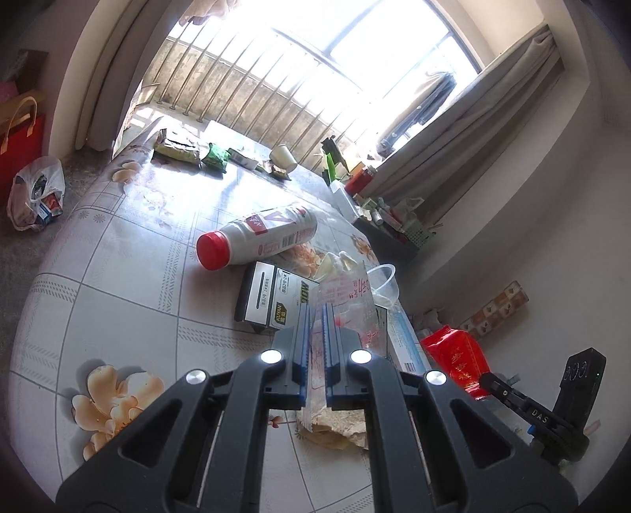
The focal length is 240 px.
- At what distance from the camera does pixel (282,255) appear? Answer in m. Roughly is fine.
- around 0.4 meters
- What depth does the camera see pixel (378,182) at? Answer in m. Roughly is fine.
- around 1.4 meters
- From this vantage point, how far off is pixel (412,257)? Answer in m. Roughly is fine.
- around 1.4 meters
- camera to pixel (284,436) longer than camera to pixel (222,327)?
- no
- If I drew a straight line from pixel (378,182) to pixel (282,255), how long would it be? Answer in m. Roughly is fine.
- around 1.1 meters
